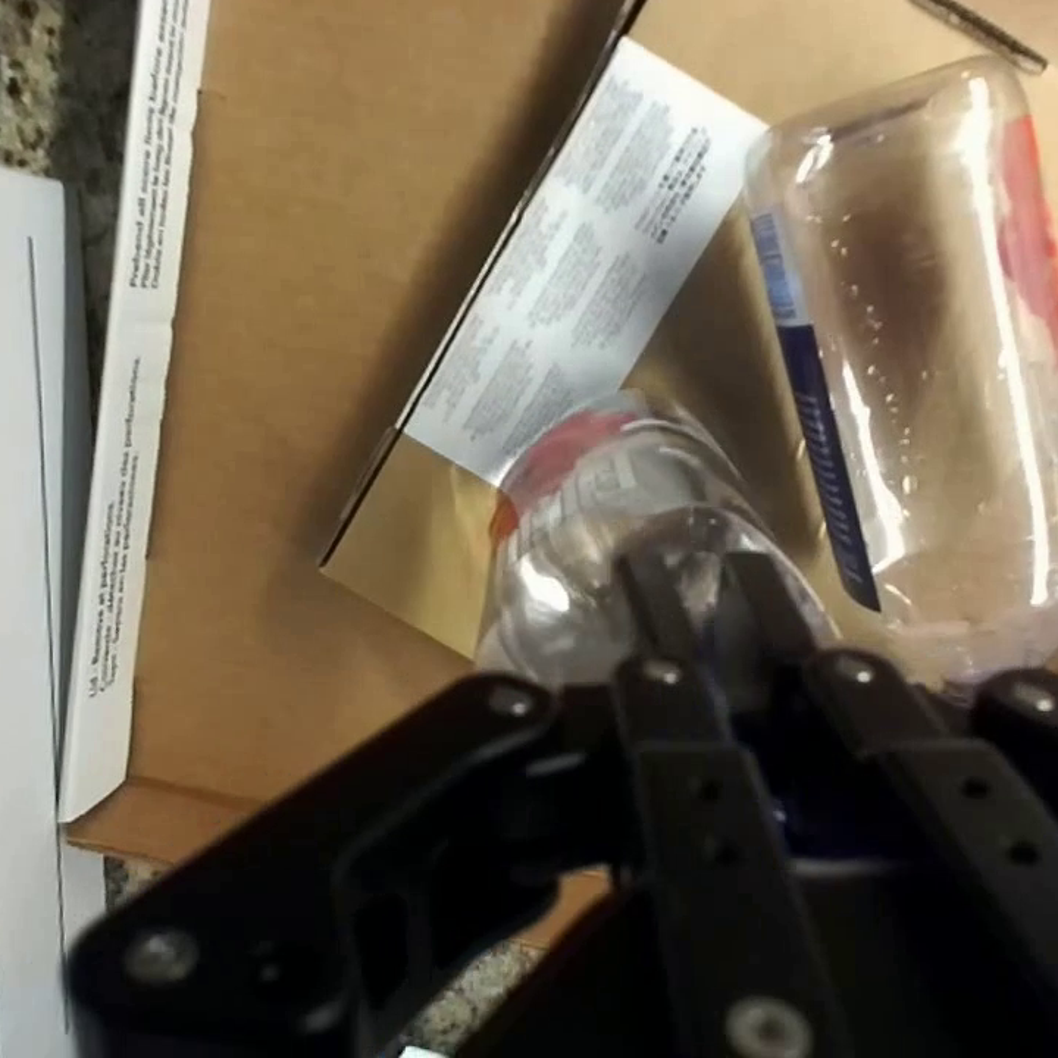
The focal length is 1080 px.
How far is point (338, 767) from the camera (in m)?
0.108
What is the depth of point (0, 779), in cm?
31.4
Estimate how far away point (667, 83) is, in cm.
29.7
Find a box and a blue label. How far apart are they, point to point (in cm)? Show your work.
Box: at (375, 137), depth ≈ 33.1 cm
Blue label: at (779, 281), depth ≈ 26.6 cm
Offset across the image ≈ 12.3 cm
Depth offset = 33.1 - 26.6 = 6.5 cm
Total distance = sqrt(offset across the image^2 + depth offset^2) = sqrt(12.3^2 + 6.5^2) = 13.9 cm
